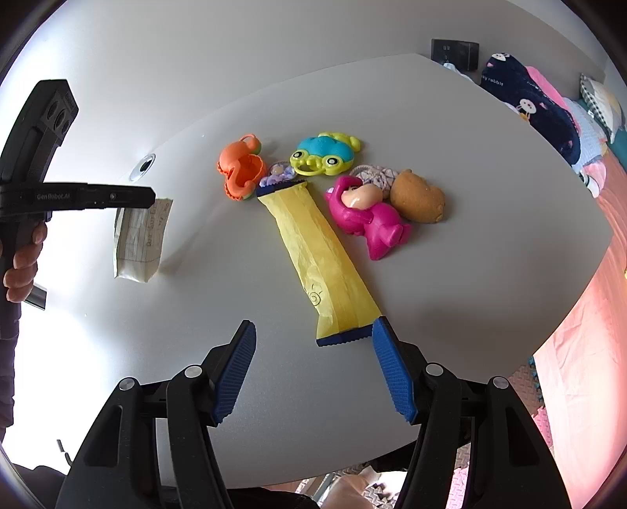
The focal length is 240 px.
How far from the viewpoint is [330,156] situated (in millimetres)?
192

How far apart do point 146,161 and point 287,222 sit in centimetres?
33.8

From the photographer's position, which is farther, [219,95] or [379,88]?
[219,95]

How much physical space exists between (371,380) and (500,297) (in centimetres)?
11.4

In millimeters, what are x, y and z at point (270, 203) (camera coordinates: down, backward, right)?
(-41, -190, -35)

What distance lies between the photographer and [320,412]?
0.439 ft

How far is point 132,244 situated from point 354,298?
189 mm

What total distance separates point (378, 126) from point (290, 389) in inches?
10.51

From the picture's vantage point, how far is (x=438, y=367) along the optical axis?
7.2 centimetres

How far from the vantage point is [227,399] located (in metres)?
0.071

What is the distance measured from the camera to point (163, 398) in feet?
0.199

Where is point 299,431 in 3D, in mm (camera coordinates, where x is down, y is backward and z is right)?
(119, -130, -9)

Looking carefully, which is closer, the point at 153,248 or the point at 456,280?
the point at 456,280

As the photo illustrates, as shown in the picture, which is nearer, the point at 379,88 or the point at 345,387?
the point at 345,387

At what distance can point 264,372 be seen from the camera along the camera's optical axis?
5.98 inches

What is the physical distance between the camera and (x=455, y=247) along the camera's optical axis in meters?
0.163

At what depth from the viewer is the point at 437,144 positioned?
0.210 metres

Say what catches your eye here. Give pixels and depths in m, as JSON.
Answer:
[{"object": "wrapper", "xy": [139, 239], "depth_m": 0.170}]
